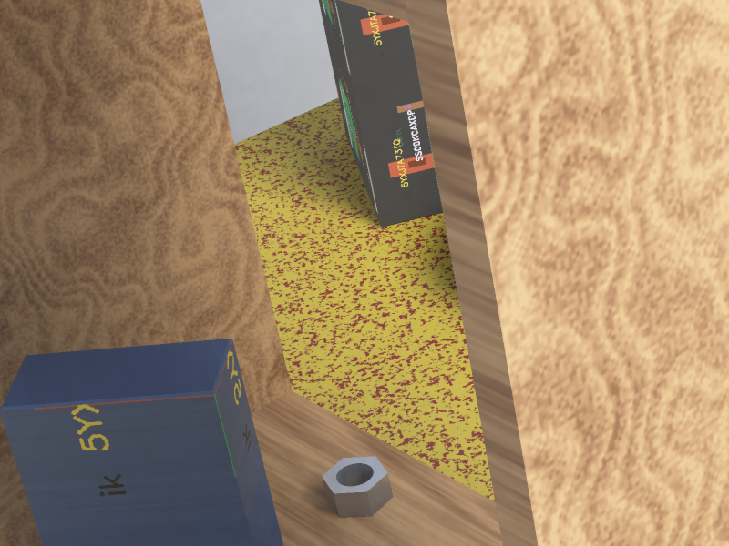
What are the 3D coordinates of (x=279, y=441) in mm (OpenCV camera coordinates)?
(-30, 59, 721)

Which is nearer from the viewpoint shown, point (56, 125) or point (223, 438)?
point (223, 438)

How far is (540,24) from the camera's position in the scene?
0.31 metres

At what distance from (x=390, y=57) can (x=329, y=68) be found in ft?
1.36

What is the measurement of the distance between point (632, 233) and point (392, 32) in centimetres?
48.7

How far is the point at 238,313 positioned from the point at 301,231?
0.495 feet

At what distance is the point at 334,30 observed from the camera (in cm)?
84.8

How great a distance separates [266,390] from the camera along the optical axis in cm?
74.0

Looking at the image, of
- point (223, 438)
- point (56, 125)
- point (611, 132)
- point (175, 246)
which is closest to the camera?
point (611, 132)

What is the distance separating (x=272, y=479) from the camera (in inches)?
27.65

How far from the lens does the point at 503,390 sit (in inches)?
13.10

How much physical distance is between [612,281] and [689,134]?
27mm

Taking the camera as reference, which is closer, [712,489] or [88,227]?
[712,489]

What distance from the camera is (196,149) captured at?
68.8cm

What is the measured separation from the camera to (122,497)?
0.62m

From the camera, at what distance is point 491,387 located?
13.19 inches

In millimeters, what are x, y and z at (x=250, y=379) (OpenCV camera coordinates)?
(-40, 37, 733)

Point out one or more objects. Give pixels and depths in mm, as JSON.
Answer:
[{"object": "nut", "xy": [357, 487], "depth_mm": 672}]
